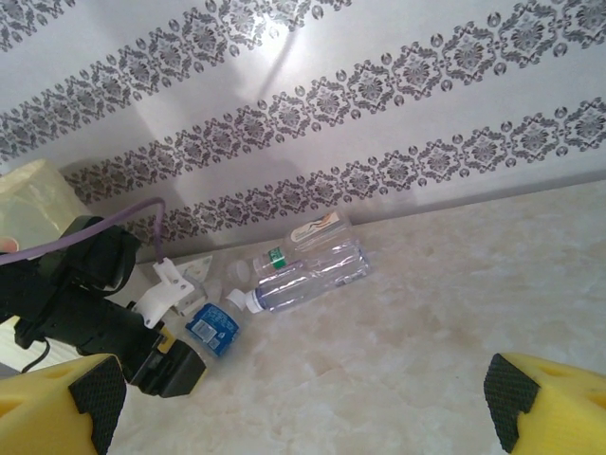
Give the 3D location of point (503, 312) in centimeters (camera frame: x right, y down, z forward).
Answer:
(21.6, 9.2, 39.8)

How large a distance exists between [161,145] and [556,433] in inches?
25.08

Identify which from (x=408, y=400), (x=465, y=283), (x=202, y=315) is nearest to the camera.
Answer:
(x=408, y=400)

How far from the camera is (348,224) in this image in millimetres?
542

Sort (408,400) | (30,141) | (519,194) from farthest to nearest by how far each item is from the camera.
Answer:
(30,141) → (519,194) → (408,400)

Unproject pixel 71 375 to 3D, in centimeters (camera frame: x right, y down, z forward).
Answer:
(-4.9, 3.1, 7.7)

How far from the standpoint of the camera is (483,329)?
39.4 cm

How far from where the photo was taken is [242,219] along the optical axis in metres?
0.69

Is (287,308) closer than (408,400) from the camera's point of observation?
No

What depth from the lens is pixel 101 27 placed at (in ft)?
1.64

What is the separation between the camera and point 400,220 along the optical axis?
1.896 feet

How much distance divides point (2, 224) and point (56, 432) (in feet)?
1.55

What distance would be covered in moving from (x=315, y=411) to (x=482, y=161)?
0.39m

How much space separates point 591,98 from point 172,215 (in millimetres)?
670

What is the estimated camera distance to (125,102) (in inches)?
22.50

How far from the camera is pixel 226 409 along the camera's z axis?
45.4 centimetres

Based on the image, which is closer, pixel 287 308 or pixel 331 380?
pixel 331 380

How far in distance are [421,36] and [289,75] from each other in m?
0.17

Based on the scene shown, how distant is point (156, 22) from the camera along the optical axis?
0.48 m

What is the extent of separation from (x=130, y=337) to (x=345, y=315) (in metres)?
0.26

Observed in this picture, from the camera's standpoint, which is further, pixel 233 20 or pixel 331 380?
pixel 233 20

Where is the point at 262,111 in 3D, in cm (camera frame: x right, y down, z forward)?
(-5.8, -16.6, 53.5)

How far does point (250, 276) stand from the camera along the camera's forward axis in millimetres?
627
